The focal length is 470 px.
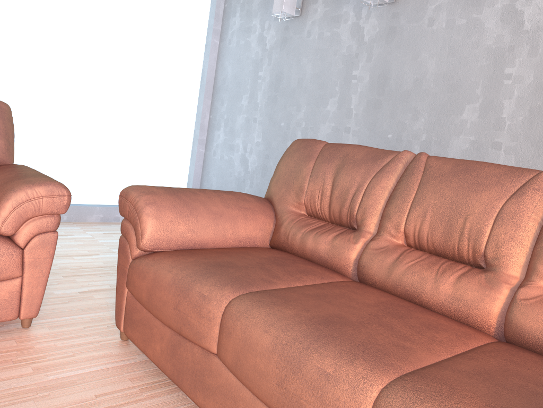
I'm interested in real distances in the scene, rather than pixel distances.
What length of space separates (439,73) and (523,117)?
1.88ft

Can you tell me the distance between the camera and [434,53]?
2.82m

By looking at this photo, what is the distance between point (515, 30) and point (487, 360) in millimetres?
1977

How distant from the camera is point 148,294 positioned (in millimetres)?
1712

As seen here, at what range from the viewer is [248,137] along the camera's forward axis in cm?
414

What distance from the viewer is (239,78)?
168 inches

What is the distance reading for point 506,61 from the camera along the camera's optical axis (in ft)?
8.23

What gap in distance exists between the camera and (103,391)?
62.8 inches

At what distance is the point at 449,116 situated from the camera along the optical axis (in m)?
2.74

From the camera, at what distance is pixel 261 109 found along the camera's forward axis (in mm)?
4021

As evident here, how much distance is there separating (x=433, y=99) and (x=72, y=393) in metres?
2.41

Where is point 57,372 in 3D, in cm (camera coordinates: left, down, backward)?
(76, 60, -166)

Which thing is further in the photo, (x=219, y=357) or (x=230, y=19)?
(x=230, y=19)

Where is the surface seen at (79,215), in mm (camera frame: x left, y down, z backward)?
(1627, 97, -3992)

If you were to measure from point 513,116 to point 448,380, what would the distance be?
188cm

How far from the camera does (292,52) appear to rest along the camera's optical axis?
376cm

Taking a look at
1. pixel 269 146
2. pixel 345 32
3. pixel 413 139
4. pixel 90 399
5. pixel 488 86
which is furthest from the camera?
pixel 269 146

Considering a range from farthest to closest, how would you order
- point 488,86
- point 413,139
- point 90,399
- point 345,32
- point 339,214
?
point 345,32, point 413,139, point 488,86, point 339,214, point 90,399

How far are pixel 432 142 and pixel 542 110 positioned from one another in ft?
1.99

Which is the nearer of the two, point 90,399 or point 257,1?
point 90,399

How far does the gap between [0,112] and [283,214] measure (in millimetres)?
1523

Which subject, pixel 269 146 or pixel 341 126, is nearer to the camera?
pixel 341 126

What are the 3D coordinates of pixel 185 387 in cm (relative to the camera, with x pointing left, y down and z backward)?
(28, 60, -155)
